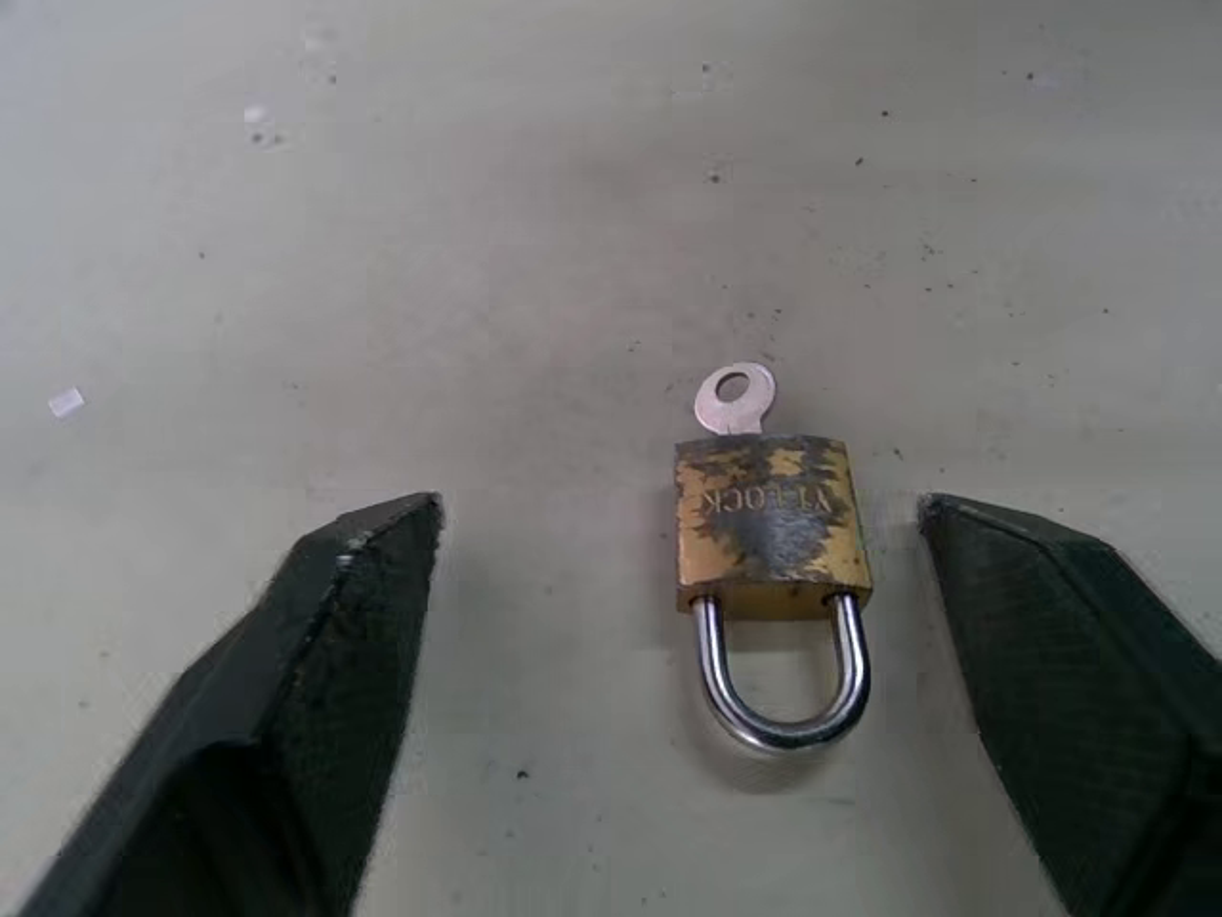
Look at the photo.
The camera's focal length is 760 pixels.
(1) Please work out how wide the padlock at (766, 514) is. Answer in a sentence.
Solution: The estimated width of the padlock at (766, 514) is 0.023 meters.
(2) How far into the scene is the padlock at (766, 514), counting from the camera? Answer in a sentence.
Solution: From where the picture was taken, the padlock at (766, 514) is about 0.097 meters away.
